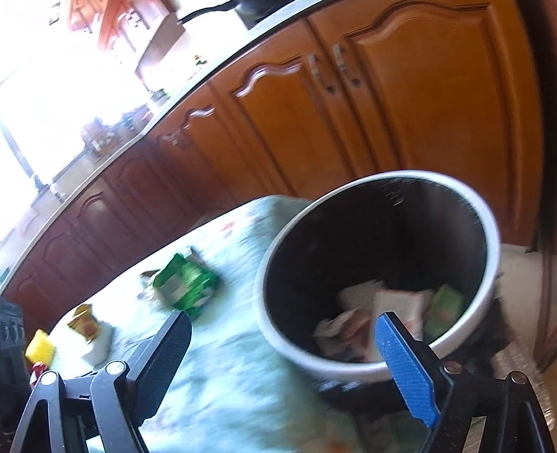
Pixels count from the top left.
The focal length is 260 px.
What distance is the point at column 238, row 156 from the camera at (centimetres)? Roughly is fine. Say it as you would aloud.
One hundred four centimetres.
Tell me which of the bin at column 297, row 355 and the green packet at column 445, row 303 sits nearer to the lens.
The bin.
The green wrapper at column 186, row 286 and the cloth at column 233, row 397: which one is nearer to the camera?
The cloth.
